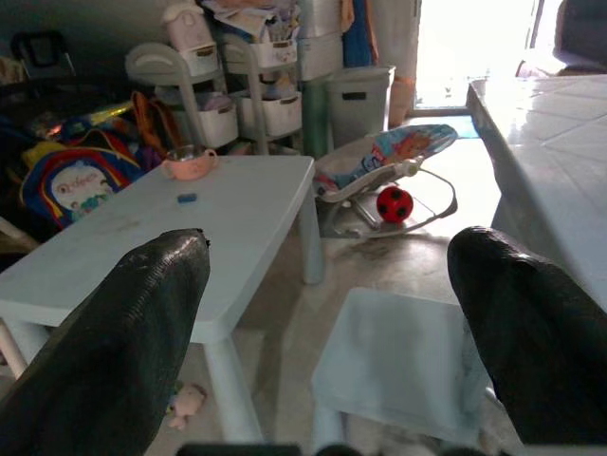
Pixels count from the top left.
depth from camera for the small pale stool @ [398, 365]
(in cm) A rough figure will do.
67 cm
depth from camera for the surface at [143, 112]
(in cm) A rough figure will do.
123 cm
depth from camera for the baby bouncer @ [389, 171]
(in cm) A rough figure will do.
138 cm
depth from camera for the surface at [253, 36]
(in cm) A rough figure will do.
139 cm
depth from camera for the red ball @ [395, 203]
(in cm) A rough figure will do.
143 cm
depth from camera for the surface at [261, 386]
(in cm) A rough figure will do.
96 cm
